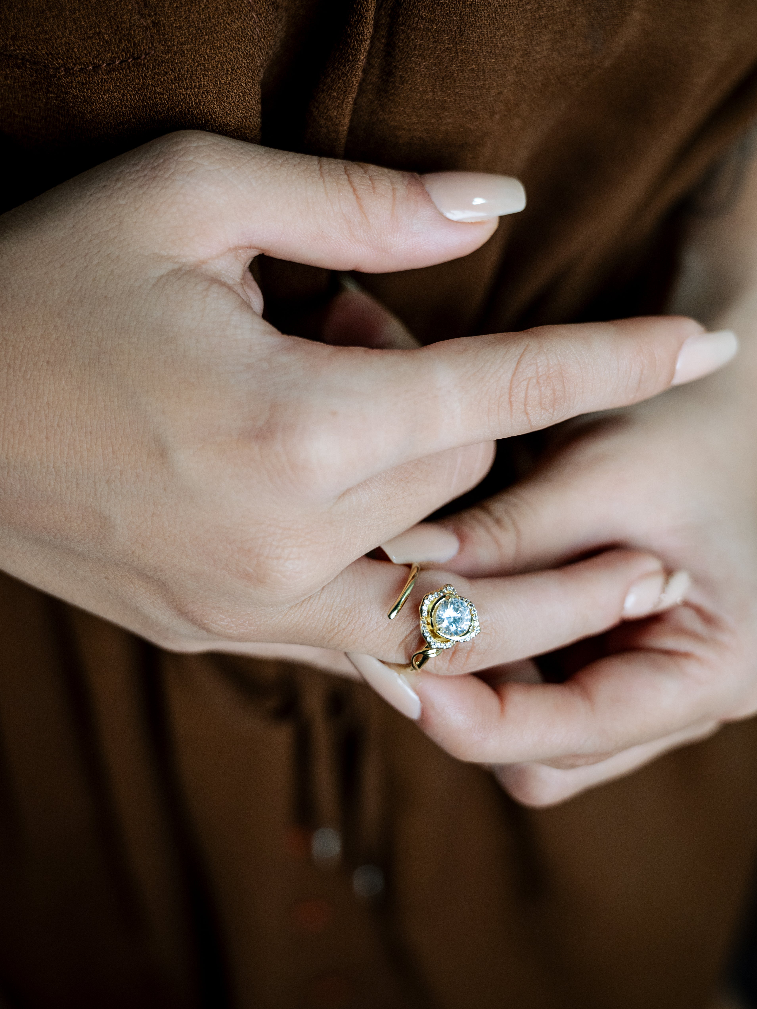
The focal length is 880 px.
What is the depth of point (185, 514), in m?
0.14
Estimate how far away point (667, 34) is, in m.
0.16
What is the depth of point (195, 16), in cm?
12.7
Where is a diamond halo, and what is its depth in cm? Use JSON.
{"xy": [434, 629], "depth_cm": 15.5}
